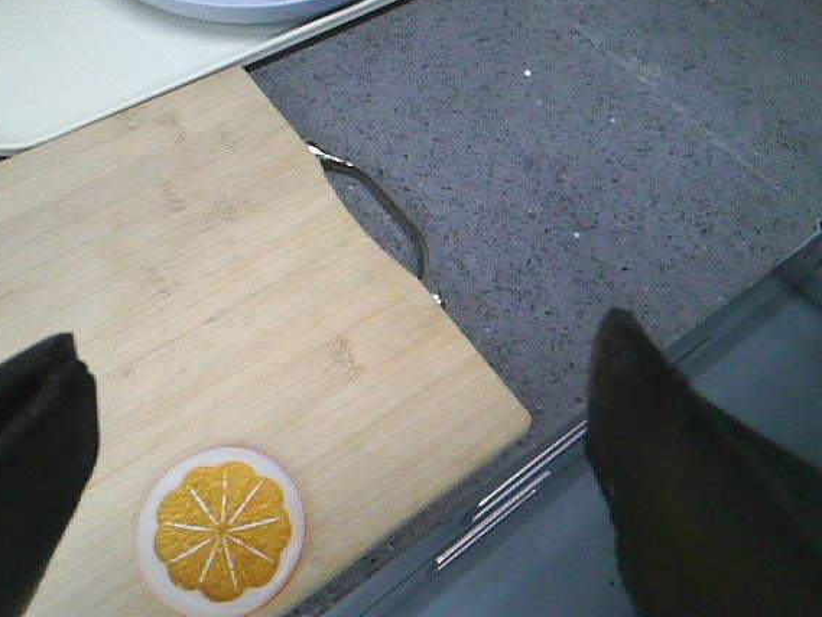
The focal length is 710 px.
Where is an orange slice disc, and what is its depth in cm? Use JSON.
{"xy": [223, 516], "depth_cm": 25.1}
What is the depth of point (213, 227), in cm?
32.4
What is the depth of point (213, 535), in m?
0.25
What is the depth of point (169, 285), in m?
0.31
